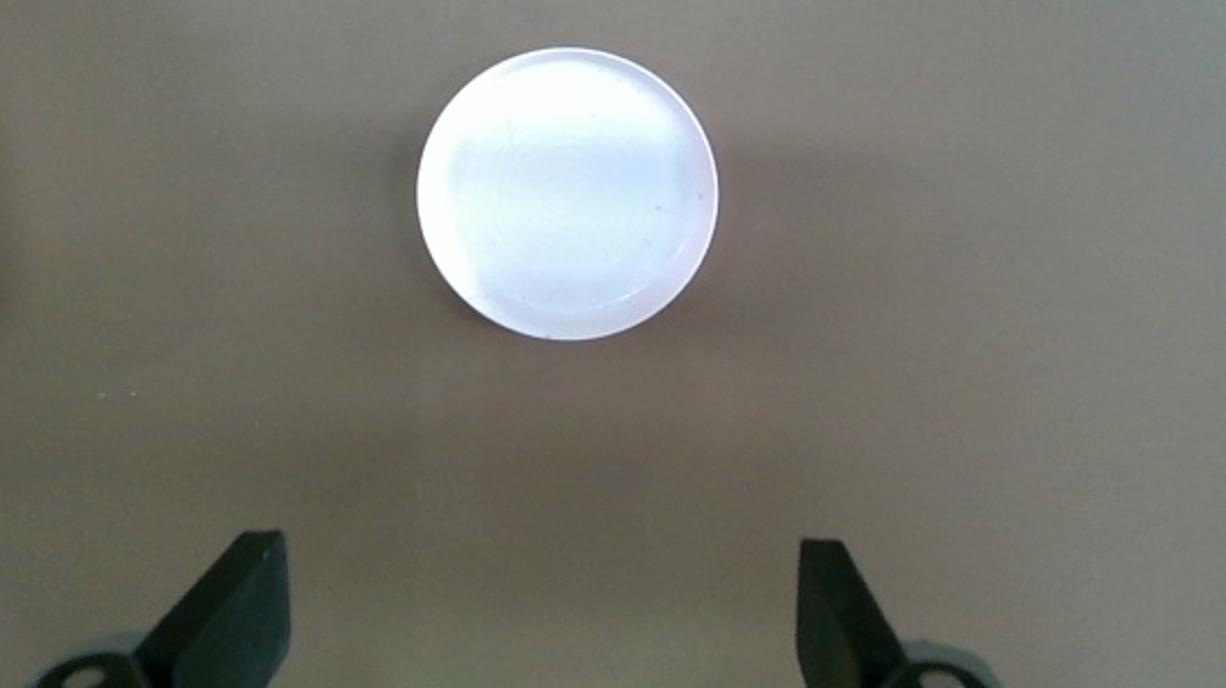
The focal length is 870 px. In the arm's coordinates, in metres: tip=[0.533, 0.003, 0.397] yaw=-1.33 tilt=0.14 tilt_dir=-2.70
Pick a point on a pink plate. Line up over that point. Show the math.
Pink plate: pixel (568, 194)
Spot straight below the gripper: (567, 181)
Error right in the image: about 0.000 m
Error up in the image: about -0.008 m
Image right, in the arm's axes = (cos(yaw), sin(yaw)) = (cos(-1.33), sin(-1.33)) = (0.238, -0.971)
Image up, in the arm's axes = (-sin(yaw), cos(yaw)) = (0.971, 0.238)
Move = error right * image right + error up * image up = 0.000 * (0.238, -0.971) + (-0.008) * (0.971, 0.238) = (-0.008, -0.002) m
Goal = tip + move = (0.533, 0.003) + (-0.008, -0.002) = (0.525, 0.001) m
Length of the move = sqrt((-0.008)^2 + (-0.002)^2) = 0.008 m
Lined up before the move (within 0.02 m)? 0.008 < 0.02, so yes
